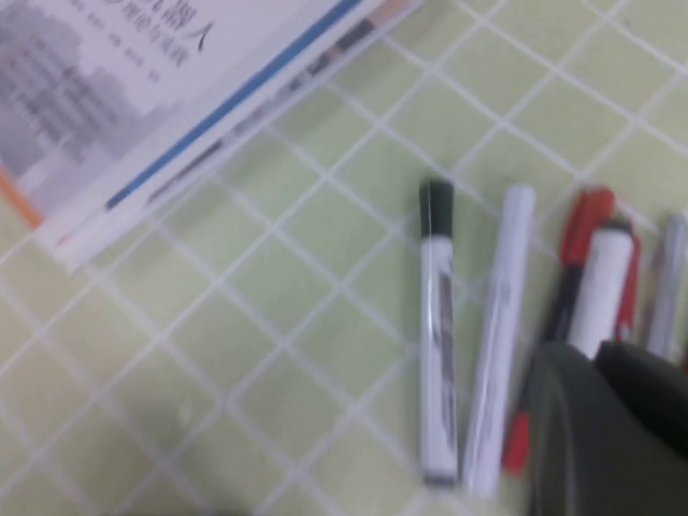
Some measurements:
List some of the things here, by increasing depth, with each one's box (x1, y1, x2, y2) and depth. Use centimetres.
- white marker: [463, 185, 535, 498]; 27.5 cm
- white marker: [419, 180, 458, 486]; 27.7 cm
- white marker: [567, 219, 634, 359]; 27.8 cm
- silver pen: [646, 215, 688, 358]; 29.4 cm
- red and black pen: [503, 187, 615, 472]; 29.9 cm
- book: [0, 0, 417, 269]; 32.1 cm

